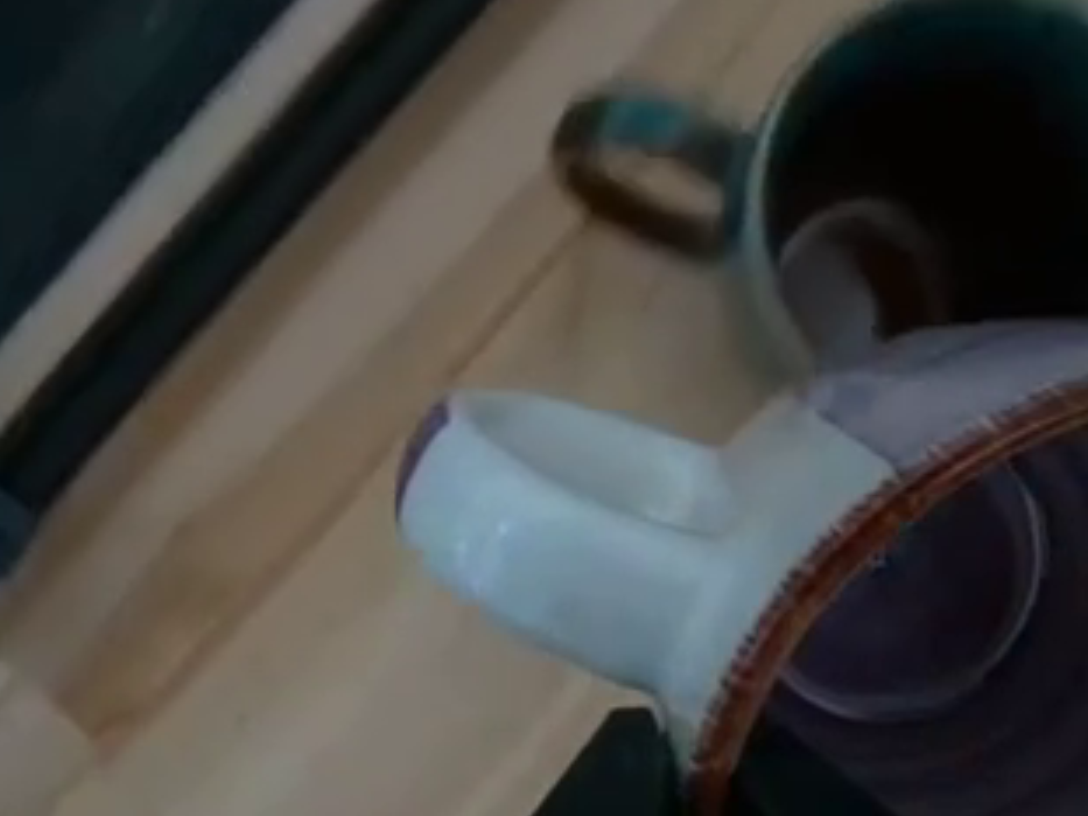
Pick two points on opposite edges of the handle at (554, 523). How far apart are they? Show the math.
True span ≈ 2.6 cm
Edges: (508, 623), (606, 414)
Span in the image = sqrt((606 - 508)^2 + (623 - 414)^2) = 231 px
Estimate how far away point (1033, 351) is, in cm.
10.1
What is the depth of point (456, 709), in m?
0.35
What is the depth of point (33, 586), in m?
0.34
